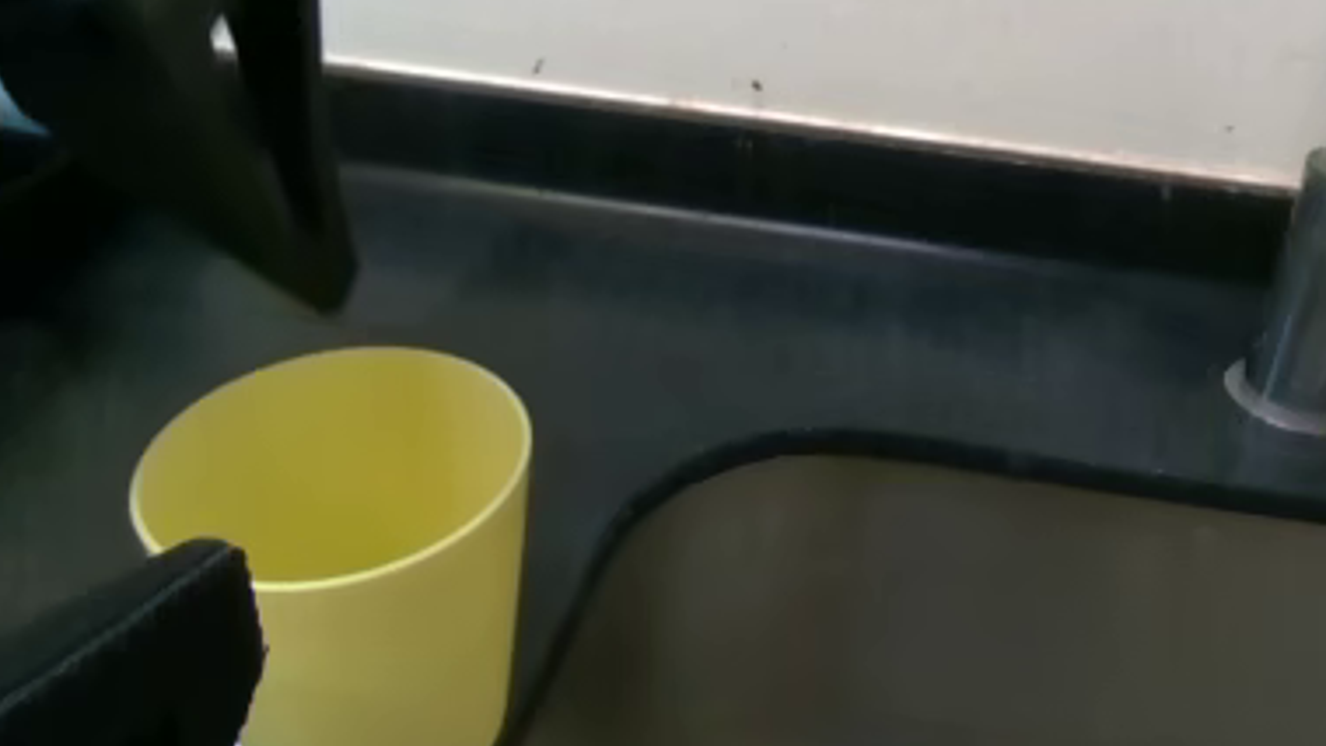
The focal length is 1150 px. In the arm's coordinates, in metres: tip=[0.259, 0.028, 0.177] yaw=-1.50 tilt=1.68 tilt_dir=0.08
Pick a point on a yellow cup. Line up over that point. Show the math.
Yellow cup: pixel (344, 460)
Spot straight below the gripper: below the picture
Error right in the picture ~ -0.109 m
Error up in the picture ~ 0.117 m
Picture right, in the arm's axes = (cos(yaw), sin(yaw)) = (cos(-1.50), sin(-1.50)) = (0.071, -0.997)
Picture up, in the arm's axes = (-sin(yaw), cos(yaw)) = (0.997, 0.071)
Move = error right * picture right + error up * picture up = -0.109 * (0.071, -0.997) + 0.117 * (0.997, 0.071) = (0.109, 0.117) m
Goal = tip + move = (0.259, 0.028) + (0.109, 0.117) = (0.368, 0.145) m
Length of the move = sqrt(0.109**2 + 0.117**2) = 0.160 m
Lined up before the move (within 0.02 m)? 0.160 >= 0.02, so no
